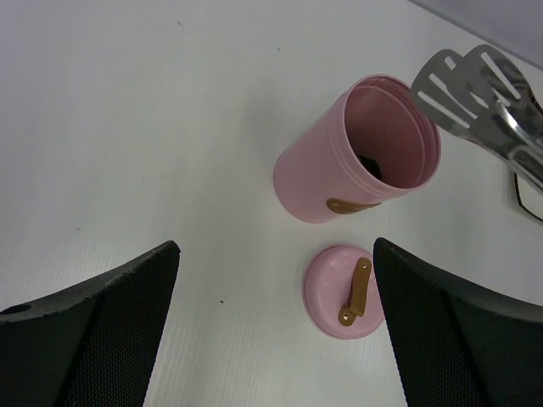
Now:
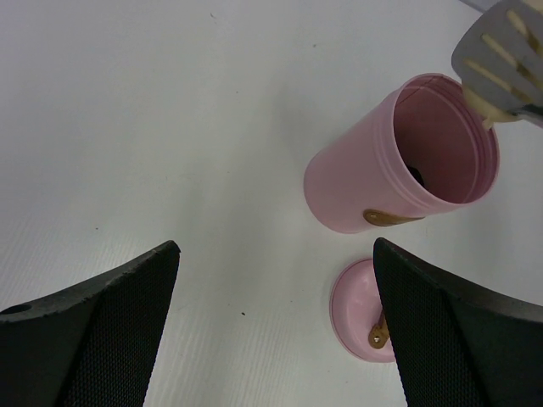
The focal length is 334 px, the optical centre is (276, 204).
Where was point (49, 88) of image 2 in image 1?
[23, 98]
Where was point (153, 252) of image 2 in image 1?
on the gripper
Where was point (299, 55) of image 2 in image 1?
[264, 58]
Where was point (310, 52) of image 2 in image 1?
[274, 56]
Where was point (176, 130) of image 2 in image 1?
[150, 133]
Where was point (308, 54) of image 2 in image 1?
[272, 57]
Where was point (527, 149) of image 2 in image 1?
hidden
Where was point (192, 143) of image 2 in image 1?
[165, 146]
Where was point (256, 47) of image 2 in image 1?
[222, 52]
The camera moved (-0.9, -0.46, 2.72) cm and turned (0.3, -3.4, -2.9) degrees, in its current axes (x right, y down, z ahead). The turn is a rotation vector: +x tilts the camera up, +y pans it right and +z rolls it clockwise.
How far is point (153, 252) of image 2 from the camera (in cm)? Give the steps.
Same point in image 1: it moves with the camera, so can't triangulate
Depth by eye ≈ 12.5 cm
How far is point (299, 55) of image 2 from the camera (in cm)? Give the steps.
Same point in image 1: (264, 58)
Lens distortion: small
Corrected for the turn = (264, 58) rotated by (-0.3, 3.4, 2.9) degrees = (291, 60)
Parallax in x = 291 − 299 = -8 px, too small to triangulate
Depth by eye ≈ 41.0 cm
